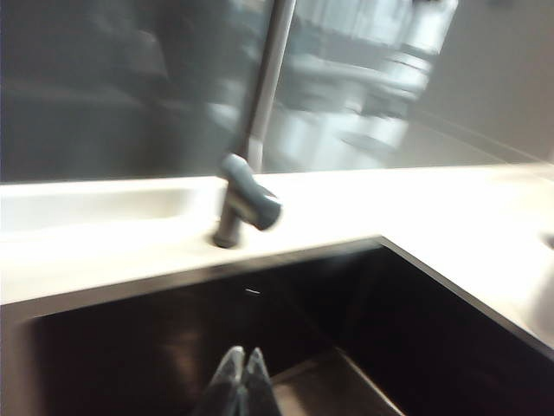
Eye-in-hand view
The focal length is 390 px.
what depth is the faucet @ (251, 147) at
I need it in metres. 0.450m
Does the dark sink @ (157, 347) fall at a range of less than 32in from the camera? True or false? True
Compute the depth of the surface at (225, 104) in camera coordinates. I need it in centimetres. 49.9cm
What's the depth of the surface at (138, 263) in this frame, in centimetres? 42.3cm
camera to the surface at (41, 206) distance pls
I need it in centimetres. 40.9cm
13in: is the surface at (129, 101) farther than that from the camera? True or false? True
